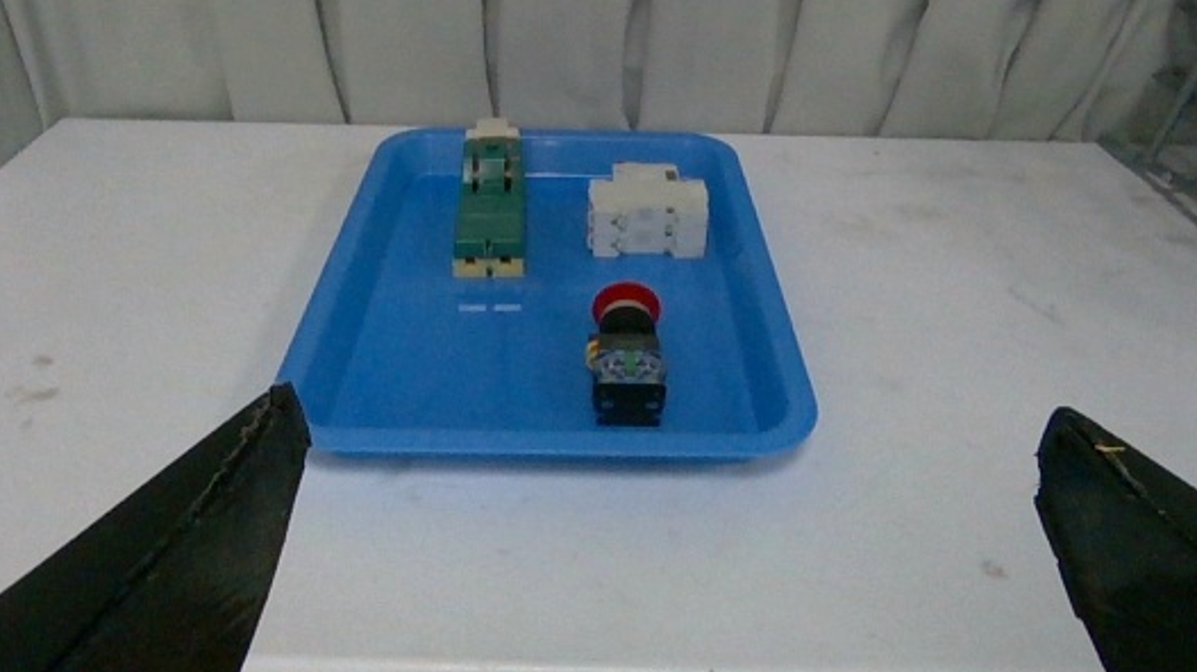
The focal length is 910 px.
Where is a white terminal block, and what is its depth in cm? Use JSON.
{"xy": [646, 207], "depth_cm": 58.1}
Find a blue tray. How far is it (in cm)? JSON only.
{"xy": [412, 359], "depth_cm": 50.7}
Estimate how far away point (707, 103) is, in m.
0.73
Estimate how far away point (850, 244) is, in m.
0.62
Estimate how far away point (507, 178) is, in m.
0.61
